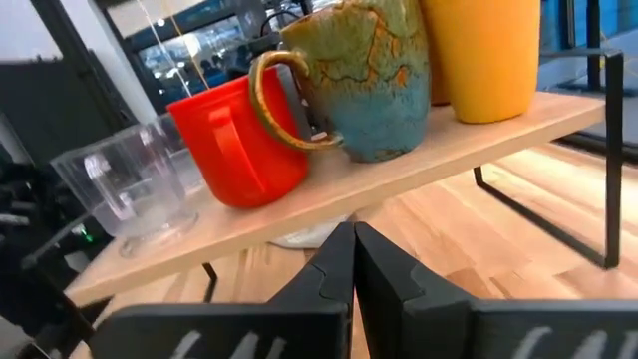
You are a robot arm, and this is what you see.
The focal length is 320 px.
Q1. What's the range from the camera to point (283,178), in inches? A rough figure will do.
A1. Roughly 9 inches from the viewpoint.

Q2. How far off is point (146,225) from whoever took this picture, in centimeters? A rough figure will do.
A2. The depth is 26 centimeters.

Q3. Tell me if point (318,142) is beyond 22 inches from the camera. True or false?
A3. False.

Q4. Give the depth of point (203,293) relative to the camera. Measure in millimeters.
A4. I'd estimate 428 millimeters.

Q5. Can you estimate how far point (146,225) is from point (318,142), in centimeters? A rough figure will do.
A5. approx 16 centimeters

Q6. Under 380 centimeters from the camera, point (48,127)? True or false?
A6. True.

